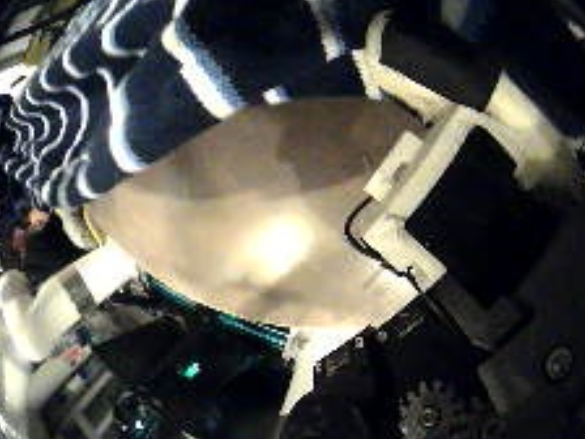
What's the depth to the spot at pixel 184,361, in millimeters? About 261 mm
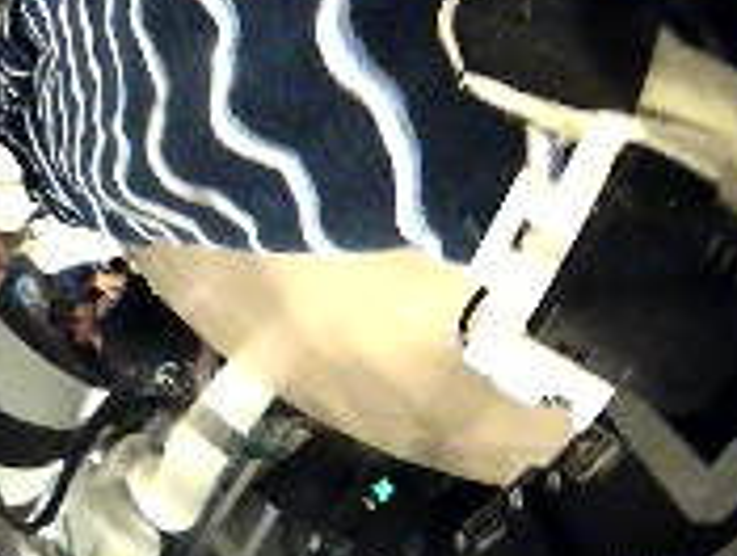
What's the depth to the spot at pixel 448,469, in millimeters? About 263 mm
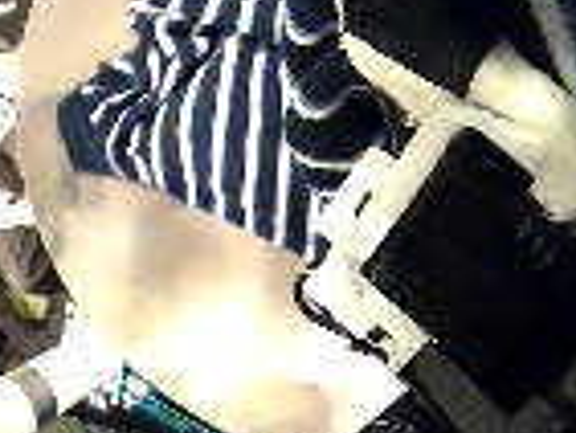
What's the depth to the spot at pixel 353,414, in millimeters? About 275 mm
